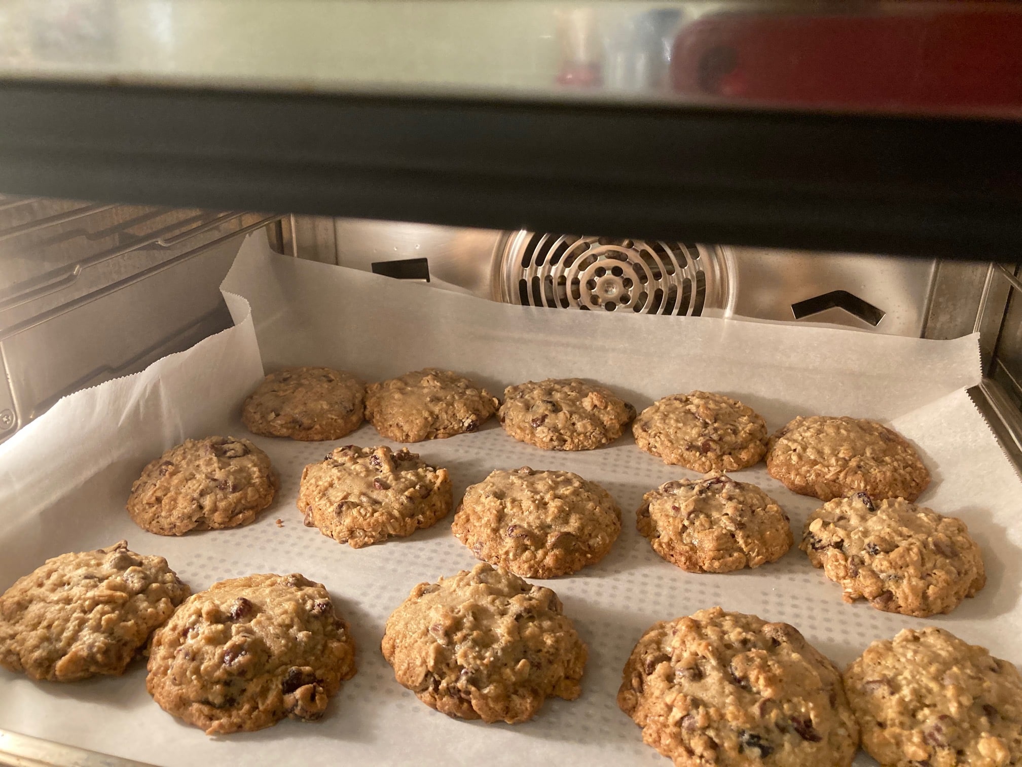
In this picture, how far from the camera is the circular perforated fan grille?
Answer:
57.8 cm.
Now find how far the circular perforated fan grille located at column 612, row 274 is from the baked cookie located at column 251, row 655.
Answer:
28.5 cm.
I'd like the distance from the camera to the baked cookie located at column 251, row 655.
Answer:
40.8 cm.
